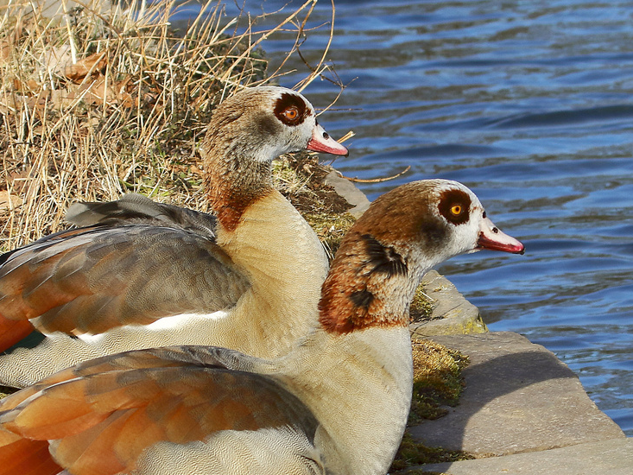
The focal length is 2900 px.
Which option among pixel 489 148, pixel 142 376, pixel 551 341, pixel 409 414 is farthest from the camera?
pixel 489 148

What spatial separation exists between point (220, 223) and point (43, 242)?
2.42 ft

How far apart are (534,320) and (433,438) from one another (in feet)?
17.0

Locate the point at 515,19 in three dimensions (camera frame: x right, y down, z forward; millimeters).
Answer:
(1542, -1685, 22480)

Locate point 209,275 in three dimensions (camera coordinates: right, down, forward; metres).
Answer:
(-0.36, 0.13, 9.65)

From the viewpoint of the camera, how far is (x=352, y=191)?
45.1ft

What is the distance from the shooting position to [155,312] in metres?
9.47

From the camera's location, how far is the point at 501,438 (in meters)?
9.26

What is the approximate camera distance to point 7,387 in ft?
32.1

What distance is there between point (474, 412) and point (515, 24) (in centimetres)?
1294

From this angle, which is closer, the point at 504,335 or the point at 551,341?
the point at 504,335

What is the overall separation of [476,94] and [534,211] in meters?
3.44

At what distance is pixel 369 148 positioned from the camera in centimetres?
1840

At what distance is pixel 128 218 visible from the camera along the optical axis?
34.5 feet

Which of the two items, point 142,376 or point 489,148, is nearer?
point 142,376

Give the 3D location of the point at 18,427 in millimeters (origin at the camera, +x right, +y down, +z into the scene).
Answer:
(-758, 483, 7376)

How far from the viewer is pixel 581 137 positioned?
738 inches

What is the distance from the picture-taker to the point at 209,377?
765 centimetres

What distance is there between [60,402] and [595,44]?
14250mm

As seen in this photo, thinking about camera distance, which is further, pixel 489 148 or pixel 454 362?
pixel 489 148

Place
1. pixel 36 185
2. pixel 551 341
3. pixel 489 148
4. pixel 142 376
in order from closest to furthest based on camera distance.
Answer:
pixel 142 376 < pixel 36 185 < pixel 551 341 < pixel 489 148

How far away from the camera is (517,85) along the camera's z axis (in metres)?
20.3

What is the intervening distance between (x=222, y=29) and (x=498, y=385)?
4.54m
